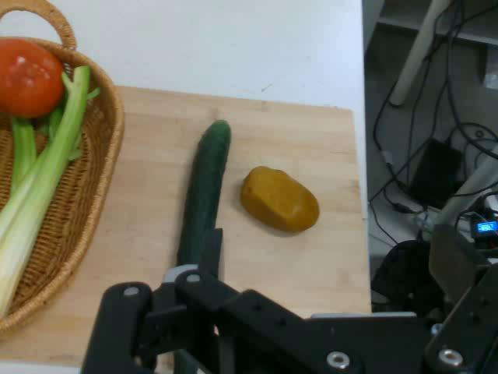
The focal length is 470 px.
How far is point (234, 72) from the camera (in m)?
0.680
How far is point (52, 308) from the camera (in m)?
0.469
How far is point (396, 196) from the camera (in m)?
1.595
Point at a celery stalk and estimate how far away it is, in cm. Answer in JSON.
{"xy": [40, 188], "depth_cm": 47.7}
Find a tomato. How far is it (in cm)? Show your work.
Position in the image: (28, 75)
Endpoints: (32, 42), (32, 118)
Size in pixels = 118 - 42 = 76 px
Real size ~ 8.3 cm
Depth = focal length * real size / size in pixels = 470 * 8.3 / 76 = 51.3 cm
